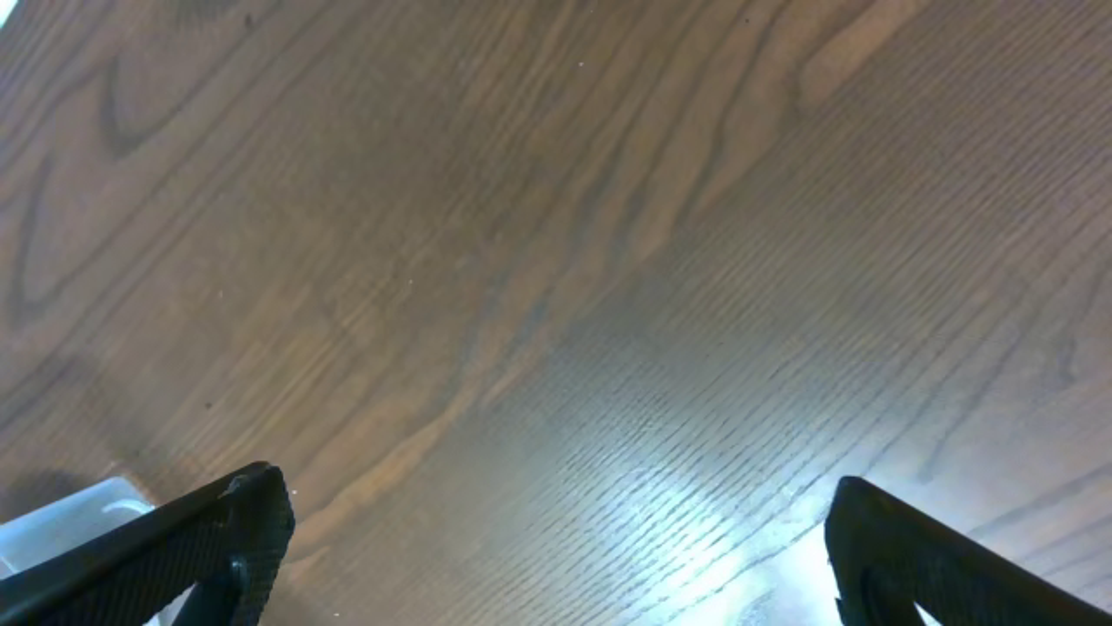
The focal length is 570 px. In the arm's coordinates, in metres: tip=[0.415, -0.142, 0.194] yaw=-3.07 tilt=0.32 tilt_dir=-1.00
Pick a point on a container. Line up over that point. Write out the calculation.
Container: at (70, 520)
Spot straight below the gripper: (613, 320)
Offset right in the image ≈ -0.333 m
Offset up in the image ≈ -0.134 m
Image right, in the arm's axes = (cos(yaw), sin(yaw)) = (cos(-3.07), sin(-3.07)) = (-0.997, -0.072)
Image up, in the arm's axes = (-sin(yaw), cos(yaw)) = (0.072, -0.997)
Move = offset right · image right + offset up · image up = -0.333 · (-0.997, -0.072) + (-0.134) · (0.072, -0.997) = (0.322, 0.158) m
New position = tip + move = (0.415, -0.142) + (0.322, 0.158) = (0.737, 0.016) m
Length of the move = √(0.322² + 0.158²) = 0.359 m
Lined up before moving (within 0.02 m)? 0.359 ≥ 0.02, so no
